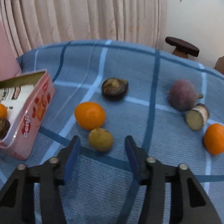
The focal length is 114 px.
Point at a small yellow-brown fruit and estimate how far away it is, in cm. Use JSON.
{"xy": [100, 140], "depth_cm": 11.7}
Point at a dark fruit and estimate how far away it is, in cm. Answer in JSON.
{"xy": [114, 89], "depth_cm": 16.7}
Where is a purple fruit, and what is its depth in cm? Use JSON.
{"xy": [183, 95], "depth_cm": 13.0}
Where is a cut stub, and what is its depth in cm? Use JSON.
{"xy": [196, 119], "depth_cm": 11.9}
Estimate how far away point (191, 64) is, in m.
0.160
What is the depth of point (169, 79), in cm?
17.3
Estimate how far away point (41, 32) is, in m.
0.671
